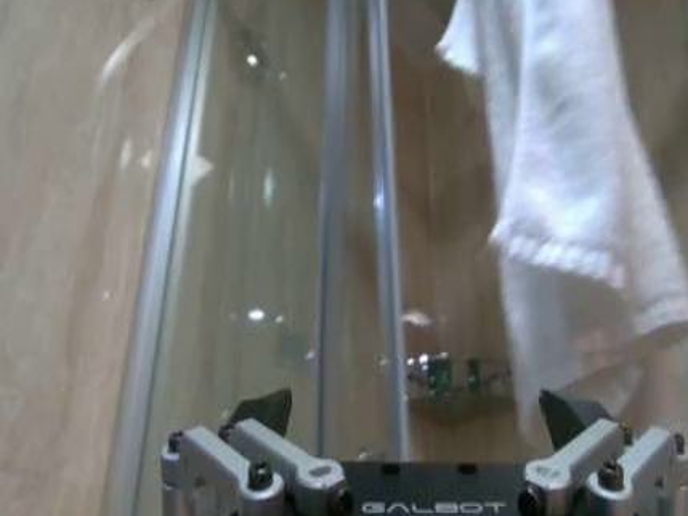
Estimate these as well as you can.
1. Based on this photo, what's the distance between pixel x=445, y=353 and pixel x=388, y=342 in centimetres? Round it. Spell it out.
ninety-nine centimetres
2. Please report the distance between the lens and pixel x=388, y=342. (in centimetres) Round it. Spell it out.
fifty-two centimetres
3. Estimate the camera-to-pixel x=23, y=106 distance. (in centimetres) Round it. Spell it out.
seventy-nine centimetres
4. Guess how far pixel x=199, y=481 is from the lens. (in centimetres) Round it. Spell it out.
fourteen centimetres
